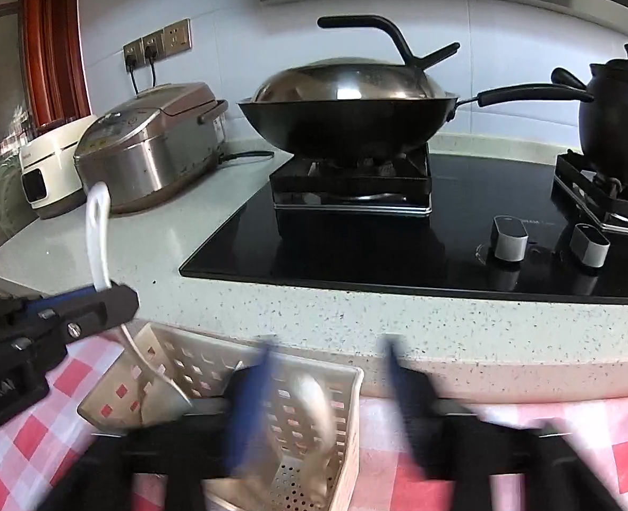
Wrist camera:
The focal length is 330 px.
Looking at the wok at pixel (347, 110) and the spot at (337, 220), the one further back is the spot at (337, 220).
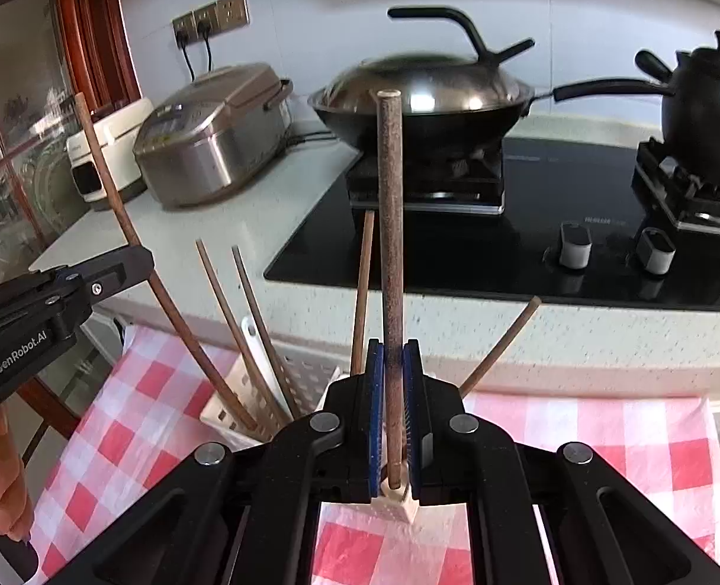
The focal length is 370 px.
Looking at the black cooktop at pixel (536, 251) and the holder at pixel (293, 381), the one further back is the black cooktop.
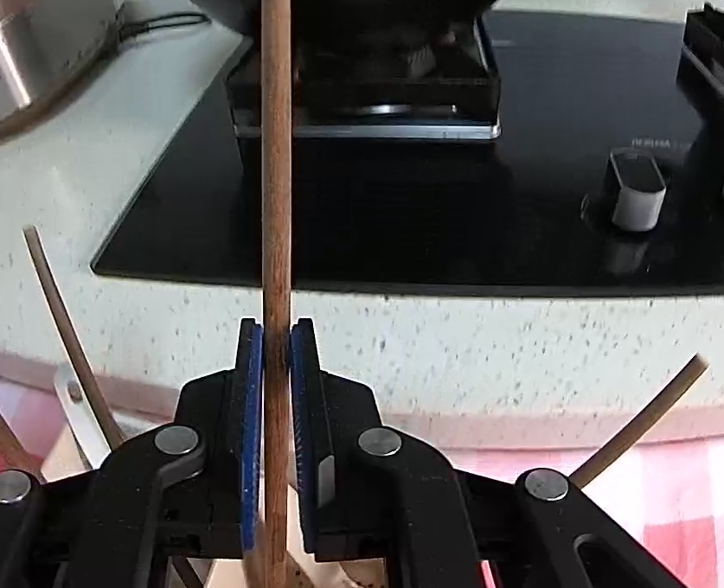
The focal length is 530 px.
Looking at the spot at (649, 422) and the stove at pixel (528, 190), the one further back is the stove at pixel (528, 190).
